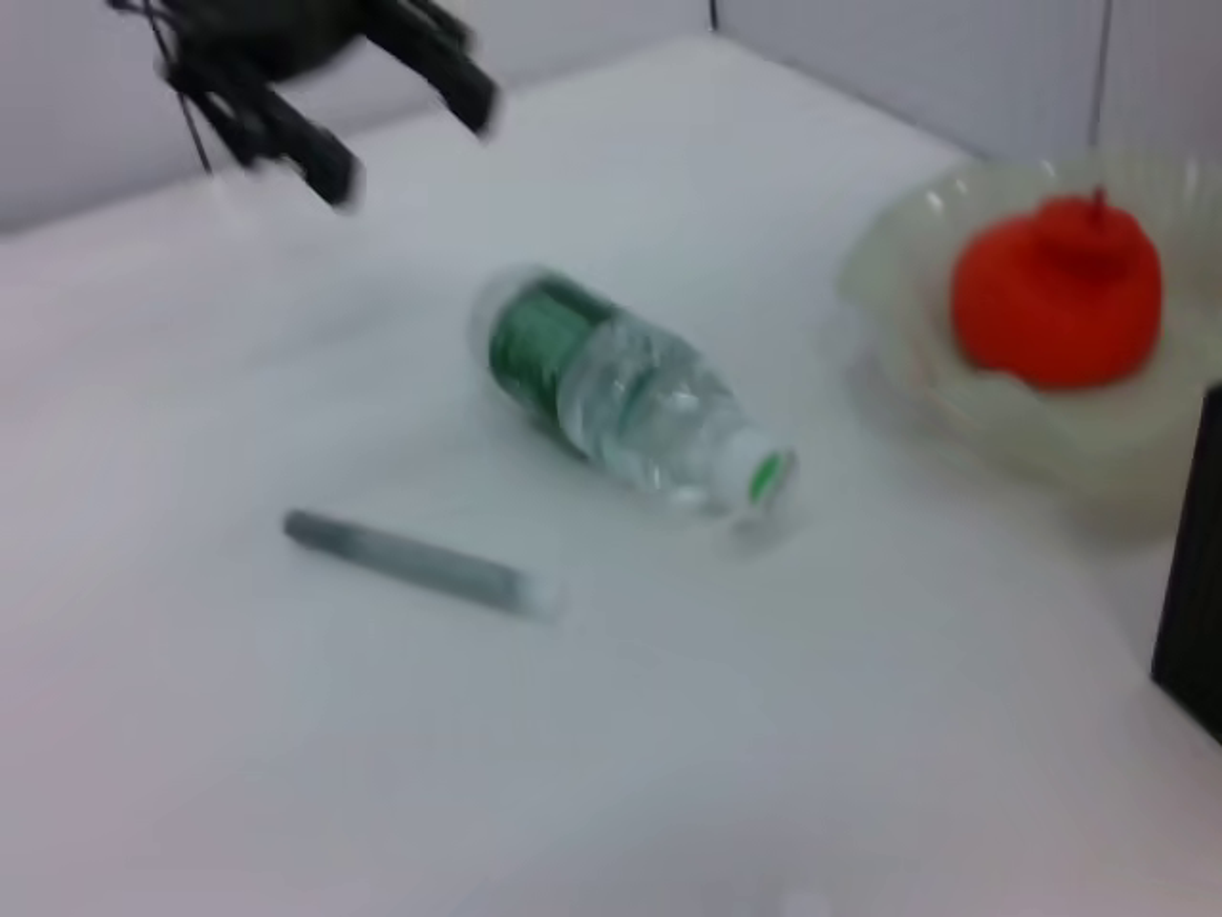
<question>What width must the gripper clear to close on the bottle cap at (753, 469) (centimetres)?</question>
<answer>2.8 centimetres</answer>
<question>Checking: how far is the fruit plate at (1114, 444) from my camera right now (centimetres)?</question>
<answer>46.6 centimetres</answer>
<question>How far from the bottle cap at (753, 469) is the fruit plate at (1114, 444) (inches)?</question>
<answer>6.1 inches</answer>
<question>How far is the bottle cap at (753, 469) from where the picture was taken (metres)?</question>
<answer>0.424 metres</answer>
